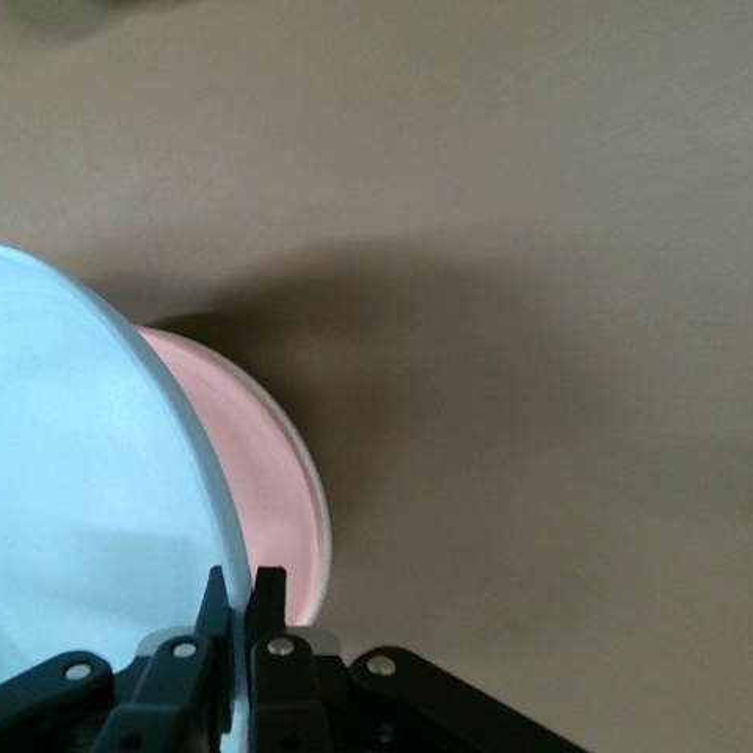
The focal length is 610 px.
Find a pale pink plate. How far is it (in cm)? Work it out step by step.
Position in the image: (261, 471)
Edges: (202, 345), (322, 600)
Size in pixels = √((322 − 202)² + (600 − 345)²) = 282 px
Actual size ≈ 12.6 cm
Distance from the camera = focal length × actual size ÷ size in pixels = 610 × 12.6 ÷ 282 = 27.3 cm
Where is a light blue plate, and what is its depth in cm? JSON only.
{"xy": [18, 488], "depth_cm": 18.7}
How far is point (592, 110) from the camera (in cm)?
22.4
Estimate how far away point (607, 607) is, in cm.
26.2
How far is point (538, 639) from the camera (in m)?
0.277
